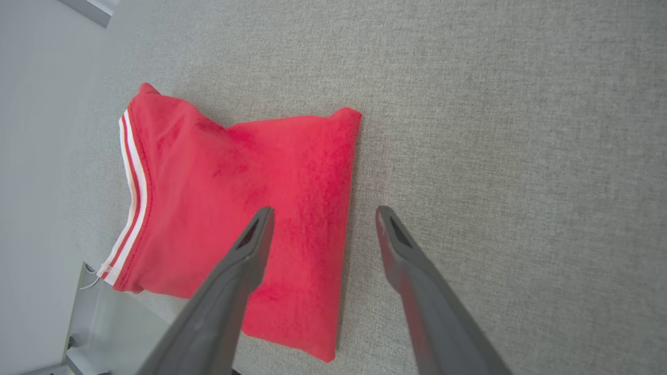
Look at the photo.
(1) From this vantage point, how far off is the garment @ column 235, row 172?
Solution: About 17.2 cm.
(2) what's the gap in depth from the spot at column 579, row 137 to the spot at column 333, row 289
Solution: About 3.8 cm.
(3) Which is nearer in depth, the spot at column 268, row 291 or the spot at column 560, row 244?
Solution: The spot at column 560, row 244.
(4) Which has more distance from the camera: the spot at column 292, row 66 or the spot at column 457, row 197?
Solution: The spot at column 292, row 66.
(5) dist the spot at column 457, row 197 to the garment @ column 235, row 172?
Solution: About 13.7 cm.
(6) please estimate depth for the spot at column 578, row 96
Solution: About 11.3 cm.
